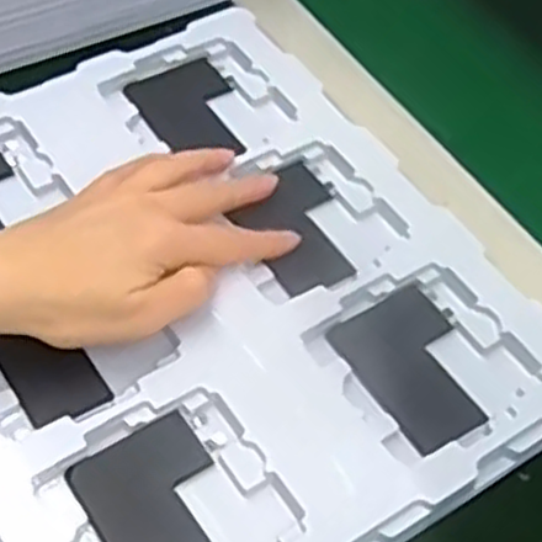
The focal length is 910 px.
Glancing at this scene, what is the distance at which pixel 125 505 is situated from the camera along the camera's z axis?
0.378 meters

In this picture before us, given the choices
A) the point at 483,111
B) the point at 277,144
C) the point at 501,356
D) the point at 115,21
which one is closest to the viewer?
the point at 501,356

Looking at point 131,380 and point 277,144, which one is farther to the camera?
point 277,144

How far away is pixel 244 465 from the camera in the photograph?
391 mm

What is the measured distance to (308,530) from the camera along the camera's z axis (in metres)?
0.371

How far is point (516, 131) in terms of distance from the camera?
4.662ft

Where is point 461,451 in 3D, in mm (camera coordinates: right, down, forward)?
(84, 80, 400)

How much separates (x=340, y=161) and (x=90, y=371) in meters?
0.186

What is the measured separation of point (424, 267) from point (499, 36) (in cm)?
102.1

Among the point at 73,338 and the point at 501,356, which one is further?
the point at 501,356

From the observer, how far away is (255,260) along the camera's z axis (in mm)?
451

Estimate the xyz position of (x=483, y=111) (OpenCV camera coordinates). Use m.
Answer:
(0.330, -0.247, 1.439)

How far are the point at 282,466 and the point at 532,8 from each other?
112.8 cm

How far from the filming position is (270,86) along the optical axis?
0.532 metres

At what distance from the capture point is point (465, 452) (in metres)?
0.399

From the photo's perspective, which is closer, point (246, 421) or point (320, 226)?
point (246, 421)

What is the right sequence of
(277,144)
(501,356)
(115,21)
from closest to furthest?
1. (501,356)
2. (277,144)
3. (115,21)

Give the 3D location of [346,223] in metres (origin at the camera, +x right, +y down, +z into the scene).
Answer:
(0.040, -0.025, 0.483)

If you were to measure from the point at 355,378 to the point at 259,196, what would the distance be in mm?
114

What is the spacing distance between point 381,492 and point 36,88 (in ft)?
0.977

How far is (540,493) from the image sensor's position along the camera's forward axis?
0.417m

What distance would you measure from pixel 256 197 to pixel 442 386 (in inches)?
5.36

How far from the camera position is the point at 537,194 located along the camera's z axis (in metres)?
1.407
